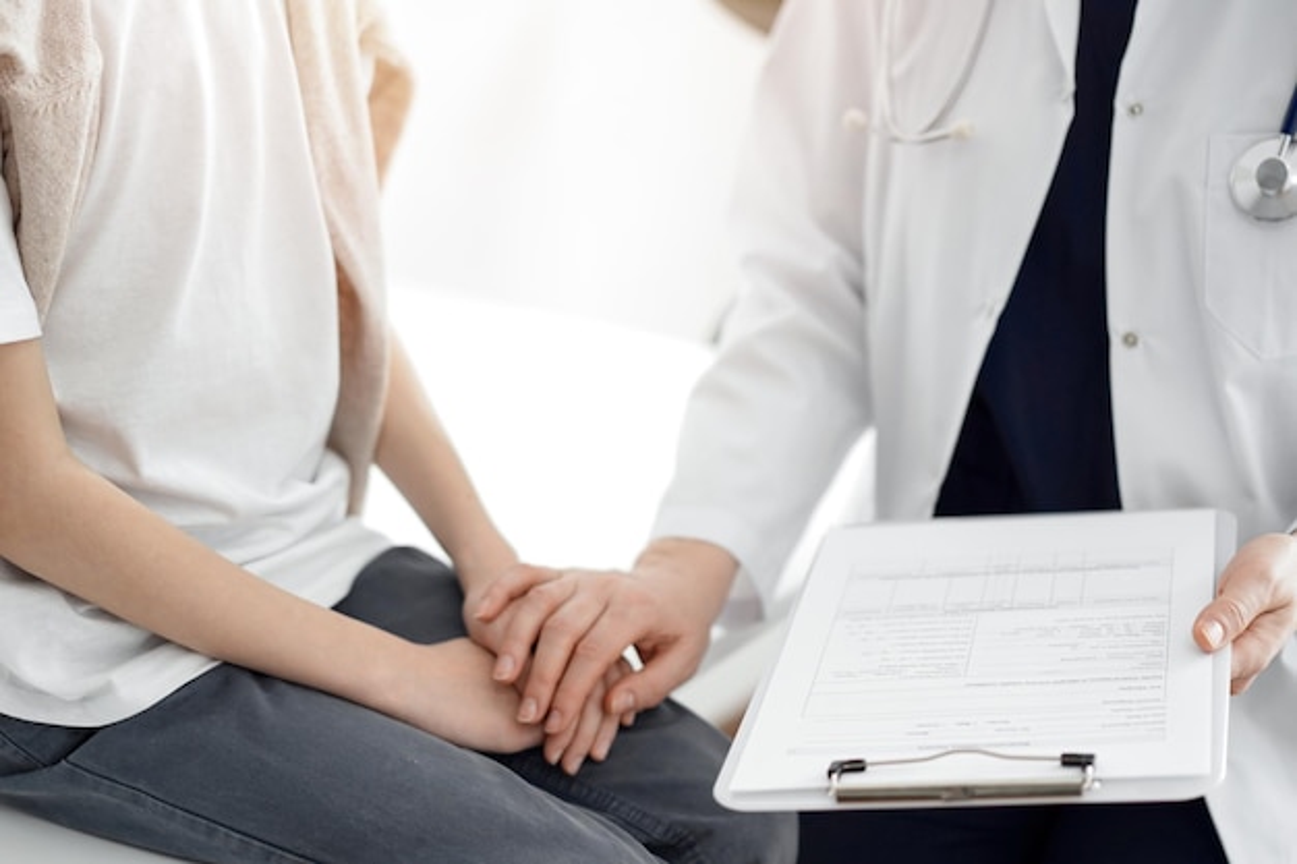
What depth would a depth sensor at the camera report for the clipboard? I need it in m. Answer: 1.29
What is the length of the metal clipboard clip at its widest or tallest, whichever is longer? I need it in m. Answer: 0.11
